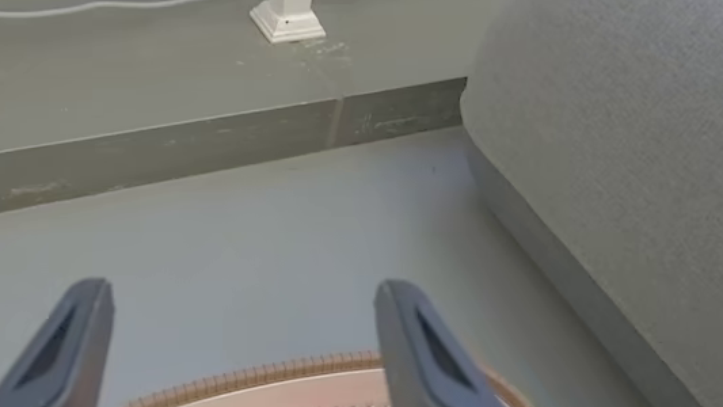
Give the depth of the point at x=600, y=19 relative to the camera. 54 cm
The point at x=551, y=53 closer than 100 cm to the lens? yes
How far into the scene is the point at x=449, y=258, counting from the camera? 71 cm
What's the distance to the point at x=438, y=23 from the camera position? 92 cm
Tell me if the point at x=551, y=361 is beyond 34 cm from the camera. yes
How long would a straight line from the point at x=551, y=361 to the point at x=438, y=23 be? 47 cm
